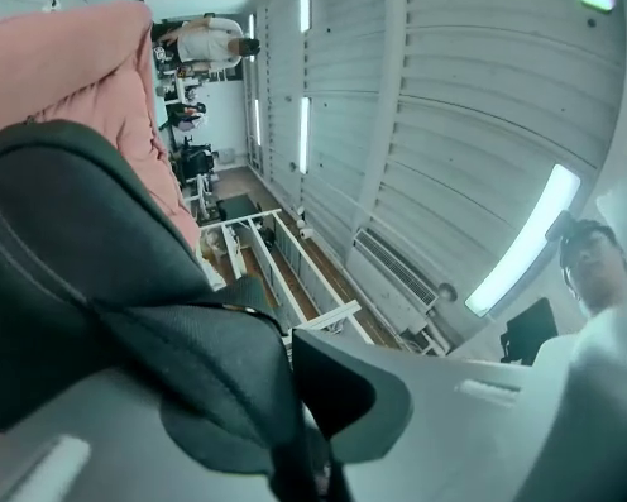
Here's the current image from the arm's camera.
point (392, 89) distance from viewpoint (m) = 1.58
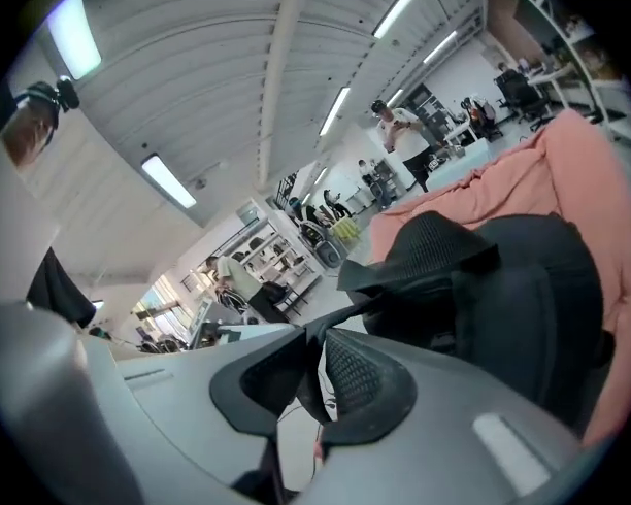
point (260, 134) distance from viewpoint (m) = 2.35
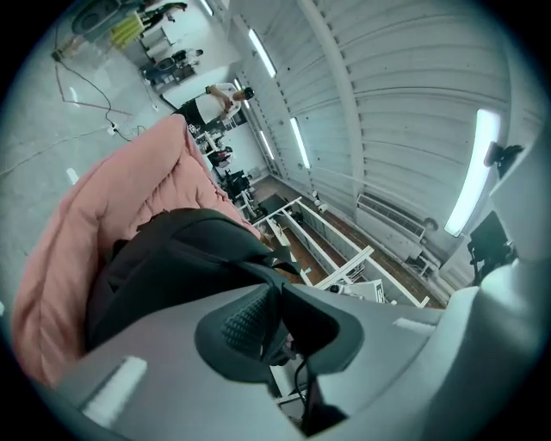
point (251, 166) distance from viewpoint (m) = 5.40
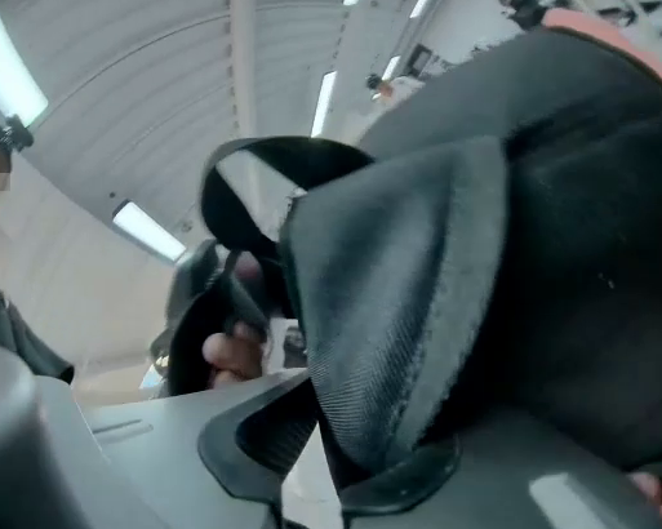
point (176, 158) distance from viewpoint (m) = 1.68
